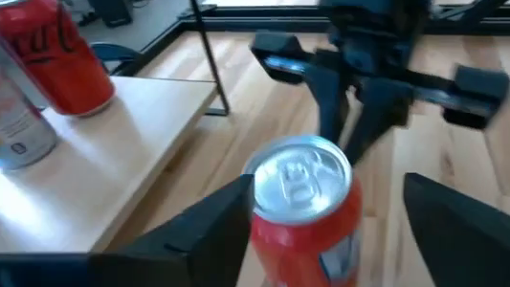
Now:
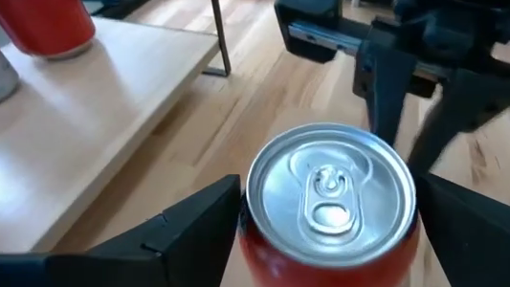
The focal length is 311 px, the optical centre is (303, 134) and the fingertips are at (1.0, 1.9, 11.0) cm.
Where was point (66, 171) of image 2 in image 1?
[96, 209]
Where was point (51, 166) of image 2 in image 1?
[84, 206]
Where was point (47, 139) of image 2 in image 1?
[80, 183]
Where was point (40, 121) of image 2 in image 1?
[74, 169]
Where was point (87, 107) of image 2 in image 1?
[111, 154]
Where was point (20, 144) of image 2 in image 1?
[60, 190]
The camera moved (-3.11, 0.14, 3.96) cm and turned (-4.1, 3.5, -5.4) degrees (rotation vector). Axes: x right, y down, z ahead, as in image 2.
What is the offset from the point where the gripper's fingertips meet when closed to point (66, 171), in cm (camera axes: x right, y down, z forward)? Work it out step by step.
Match in image 1: (96, 209)
Lens distortion: small
With the camera's turn undone = (96, 209) rotated by (4.1, -3.5, 5.4) degrees = (65, 167)
Shift in y = 167 - 171 = -4 px, too small to triangulate
Depth ≈ 19.8 cm
Right of the camera ≈ -15.3 cm
Down from the camera ≈ 2.4 cm
From the fingertips = (right, down, depth) - fingertips = (-15.3, 2.4, 19.8) - (1.0, 1.9, 11.0) = (-16.3, 0.5, 8.8) cm
Between the fingers? no
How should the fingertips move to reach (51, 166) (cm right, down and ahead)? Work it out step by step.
Match in image 1: (84, 206)
Lens distortion: small
With the camera's turn undone = (84, 206) rotated by (4.1, -3.5, 5.4) degrees = (52, 163)
Shift in y = 163 - 166 = -3 px, too small to triangulate
Depth ≈ 20.0 cm
Right of the camera ≈ -16.5 cm
Down from the camera ≈ 2.1 cm
From the fingertips = (right, down, depth) - fingertips = (-16.5, 2.1, 20.0) - (1.0, 1.9, 11.0) = (-17.5, 0.2, 9.0) cm
Between the fingers? no
